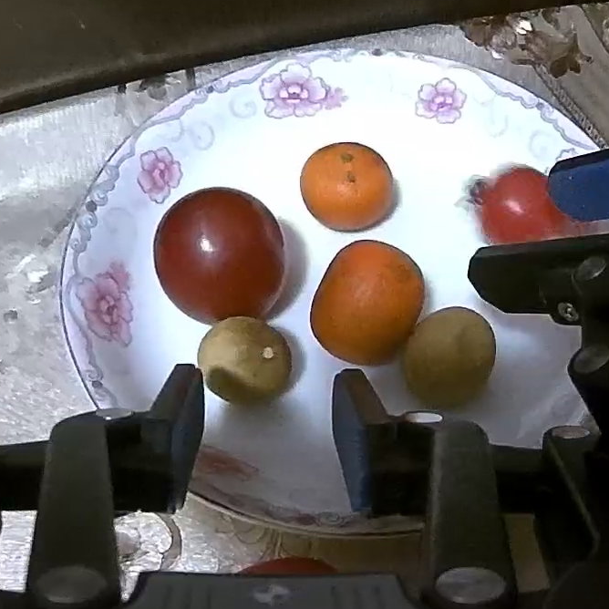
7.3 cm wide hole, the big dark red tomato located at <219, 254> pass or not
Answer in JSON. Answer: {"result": true}
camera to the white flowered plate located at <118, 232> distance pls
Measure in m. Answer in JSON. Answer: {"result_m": 0.222}
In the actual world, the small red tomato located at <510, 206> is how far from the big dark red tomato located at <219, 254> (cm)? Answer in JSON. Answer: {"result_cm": 8.7}
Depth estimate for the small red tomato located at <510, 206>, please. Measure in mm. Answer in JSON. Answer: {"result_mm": 192}
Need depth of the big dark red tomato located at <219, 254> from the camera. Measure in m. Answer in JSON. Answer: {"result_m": 0.193}
